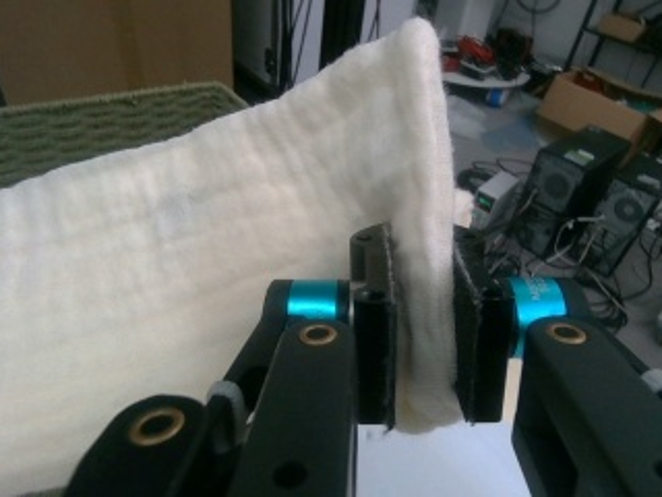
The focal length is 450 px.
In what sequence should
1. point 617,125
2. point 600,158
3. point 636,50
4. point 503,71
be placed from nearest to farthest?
point 600,158
point 617,125
point 636,50
point 503,71

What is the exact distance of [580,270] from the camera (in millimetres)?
1483

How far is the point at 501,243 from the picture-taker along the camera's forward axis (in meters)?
1.581

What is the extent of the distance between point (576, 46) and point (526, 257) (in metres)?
1.748

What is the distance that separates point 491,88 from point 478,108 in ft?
0.559

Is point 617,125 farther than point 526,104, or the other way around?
point 526,104

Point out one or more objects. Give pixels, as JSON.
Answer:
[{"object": "towel", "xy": [187, 270]}]

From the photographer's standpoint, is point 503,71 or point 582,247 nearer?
point 582,247

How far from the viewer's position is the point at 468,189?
1.833 m

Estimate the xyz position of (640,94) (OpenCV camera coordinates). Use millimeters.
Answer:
(1608, -803, 2198)

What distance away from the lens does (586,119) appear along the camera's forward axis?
7.131 ft

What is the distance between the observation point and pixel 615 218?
138.0 cm

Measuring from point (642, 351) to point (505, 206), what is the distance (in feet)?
2.098

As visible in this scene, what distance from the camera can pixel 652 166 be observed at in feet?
4.673

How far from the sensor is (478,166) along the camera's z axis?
2056 mm

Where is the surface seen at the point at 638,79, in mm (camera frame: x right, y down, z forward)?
(1885, -1037, 2594)

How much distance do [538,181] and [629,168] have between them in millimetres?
304

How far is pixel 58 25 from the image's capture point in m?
1.442
